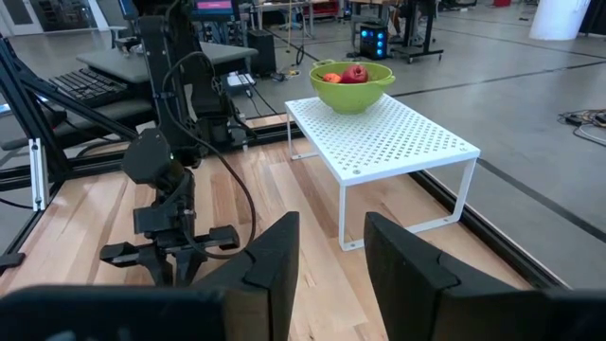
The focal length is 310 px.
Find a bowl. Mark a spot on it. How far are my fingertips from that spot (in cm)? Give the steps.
Where the fingertips would meet: pixel (334, 223), depth ≈ 10.9 cm
Bowl: pixel (347, 98), depth ≈ 52.9 cm
Forward = object depth − fingertip depth = 52.9 − 10.9 = 42.0 cm
Right of the fingertips ≈ 6.3 cm
Down from the fingertips ≈ -14.4 cm
Total distance = √(forward² + right² + down²) = √(42.0² + 6.3² + (-14.4)²) = 44.8 cm
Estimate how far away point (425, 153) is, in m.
0.447
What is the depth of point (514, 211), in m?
1.909
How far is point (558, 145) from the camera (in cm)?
256.5
